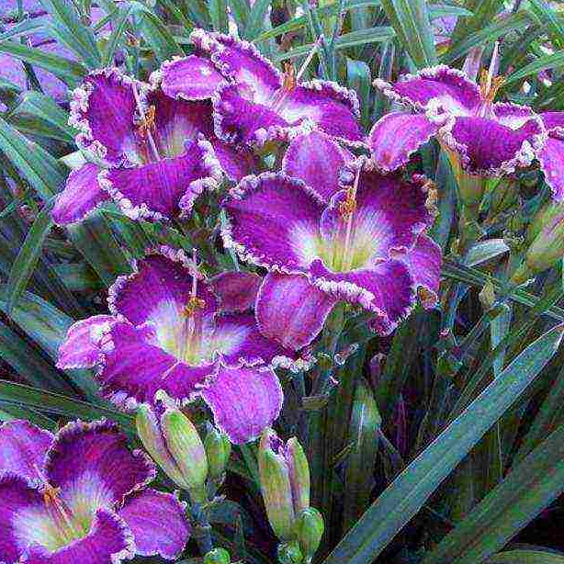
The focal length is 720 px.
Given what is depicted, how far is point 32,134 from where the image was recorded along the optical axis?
3.66 feet

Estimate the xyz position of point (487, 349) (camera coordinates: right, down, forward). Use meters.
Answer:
(0.23, 0.08, 0.81)

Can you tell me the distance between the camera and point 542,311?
679 millimetres

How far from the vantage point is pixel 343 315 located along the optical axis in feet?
1.92

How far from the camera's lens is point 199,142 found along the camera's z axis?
57 centimetres

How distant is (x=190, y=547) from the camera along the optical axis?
81 cm

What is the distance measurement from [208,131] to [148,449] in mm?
270

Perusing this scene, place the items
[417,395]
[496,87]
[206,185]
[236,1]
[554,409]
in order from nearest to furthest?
1. [206,185]
2. [496,87]
3. [554,409]
4. [417,395]
5. [236,1]

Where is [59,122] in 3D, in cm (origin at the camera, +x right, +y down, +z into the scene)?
(-31, -22, 101)

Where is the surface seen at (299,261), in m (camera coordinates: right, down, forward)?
(0.01, -0.02, 0.56)

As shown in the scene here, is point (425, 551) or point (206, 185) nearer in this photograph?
point (206, 185)

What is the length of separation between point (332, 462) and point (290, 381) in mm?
151

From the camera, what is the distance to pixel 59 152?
1168 millimetres

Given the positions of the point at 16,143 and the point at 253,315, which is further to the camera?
the point at 16,143

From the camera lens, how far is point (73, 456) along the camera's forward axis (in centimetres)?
59

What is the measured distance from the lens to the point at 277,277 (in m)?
0.54

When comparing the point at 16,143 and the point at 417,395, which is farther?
the point at 417,395

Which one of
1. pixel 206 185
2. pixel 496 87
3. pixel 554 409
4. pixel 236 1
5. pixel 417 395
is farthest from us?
pixel 236 1

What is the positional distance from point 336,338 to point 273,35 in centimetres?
65

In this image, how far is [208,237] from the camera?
0.64 meters

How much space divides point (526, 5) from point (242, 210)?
1.00 m

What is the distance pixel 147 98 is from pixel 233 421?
30cm

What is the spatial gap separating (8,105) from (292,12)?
0.62 metres
